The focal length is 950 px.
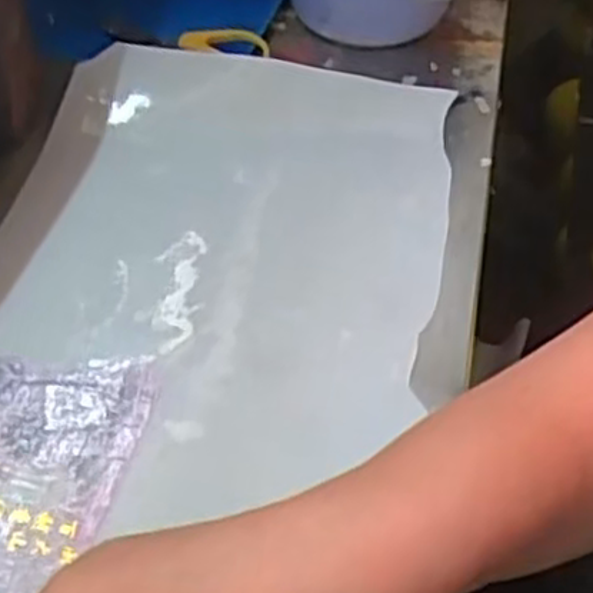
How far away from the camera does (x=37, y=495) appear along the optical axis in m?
0.413

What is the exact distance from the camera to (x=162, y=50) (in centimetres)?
58.2

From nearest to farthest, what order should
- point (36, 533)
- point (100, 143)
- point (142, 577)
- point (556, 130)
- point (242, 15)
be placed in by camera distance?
point (142, 577) < point (36, 533) < point (100, 143) < point (242, 15) < point (556, 130)

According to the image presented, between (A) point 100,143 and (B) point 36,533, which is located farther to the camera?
(A) point 100,143

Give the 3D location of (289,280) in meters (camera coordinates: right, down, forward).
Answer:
(-0.003, -0.008, 0.487)

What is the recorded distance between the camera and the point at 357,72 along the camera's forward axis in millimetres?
582

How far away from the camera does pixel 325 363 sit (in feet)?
1.498

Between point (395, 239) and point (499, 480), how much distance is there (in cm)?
25.5

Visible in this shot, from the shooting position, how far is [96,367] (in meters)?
0.450

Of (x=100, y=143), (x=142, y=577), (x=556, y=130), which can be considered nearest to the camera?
(x=142, y=577)

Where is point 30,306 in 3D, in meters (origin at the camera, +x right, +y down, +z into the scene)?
(-0.129, 0.004, 0.482)

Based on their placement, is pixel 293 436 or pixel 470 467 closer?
pixel 470 467

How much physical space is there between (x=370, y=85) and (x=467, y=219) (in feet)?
0.387

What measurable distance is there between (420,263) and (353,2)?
186 mm

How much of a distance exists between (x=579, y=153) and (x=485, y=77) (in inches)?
24.34

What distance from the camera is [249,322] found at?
0.468 m

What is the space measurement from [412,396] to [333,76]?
0.740ft

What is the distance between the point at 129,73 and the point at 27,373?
0.212 m

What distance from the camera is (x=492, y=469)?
0.869 ft

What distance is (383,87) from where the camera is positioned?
0.575m

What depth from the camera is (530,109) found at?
1167 mm

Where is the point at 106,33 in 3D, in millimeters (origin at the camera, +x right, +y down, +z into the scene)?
(-121, -168, 612)

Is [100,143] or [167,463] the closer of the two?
[167,463]
